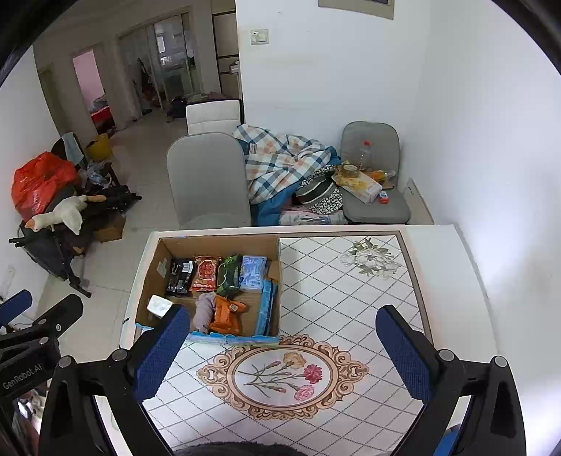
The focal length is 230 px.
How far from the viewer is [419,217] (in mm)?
1061

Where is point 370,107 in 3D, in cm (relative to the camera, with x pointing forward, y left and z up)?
(110.2, -51.7, 71.0)

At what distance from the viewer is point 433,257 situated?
63.3 centimetres

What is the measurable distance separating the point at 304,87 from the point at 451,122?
777 millimetres

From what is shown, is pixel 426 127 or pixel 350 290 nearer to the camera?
pixel 350 290

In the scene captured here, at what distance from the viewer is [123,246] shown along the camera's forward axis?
5.251 ft

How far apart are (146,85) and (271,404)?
18.344 feet

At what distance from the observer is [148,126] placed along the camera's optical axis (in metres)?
3.330

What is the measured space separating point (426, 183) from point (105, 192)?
2459 millimetres

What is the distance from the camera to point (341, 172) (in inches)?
49.45

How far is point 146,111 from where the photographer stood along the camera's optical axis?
3.883 metres

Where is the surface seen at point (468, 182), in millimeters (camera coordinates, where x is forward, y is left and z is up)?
(664, -759, 200)

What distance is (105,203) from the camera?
1557 millimetres

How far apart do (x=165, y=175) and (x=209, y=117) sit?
3.856 feet

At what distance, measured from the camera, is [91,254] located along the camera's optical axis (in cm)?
154.0

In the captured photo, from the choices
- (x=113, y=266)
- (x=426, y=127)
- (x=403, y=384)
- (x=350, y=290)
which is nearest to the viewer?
(x=403, y=384)

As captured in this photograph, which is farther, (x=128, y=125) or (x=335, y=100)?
(x=128, y=125)

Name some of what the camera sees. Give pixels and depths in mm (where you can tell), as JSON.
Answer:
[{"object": "white wall", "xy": [485, 139]}, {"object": "table", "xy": [441, 286], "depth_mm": 562}]
